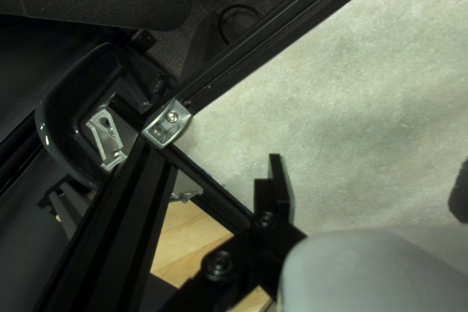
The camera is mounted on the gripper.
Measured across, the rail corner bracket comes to 20 mm.
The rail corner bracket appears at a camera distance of 227 mm.
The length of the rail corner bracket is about 35 mm.
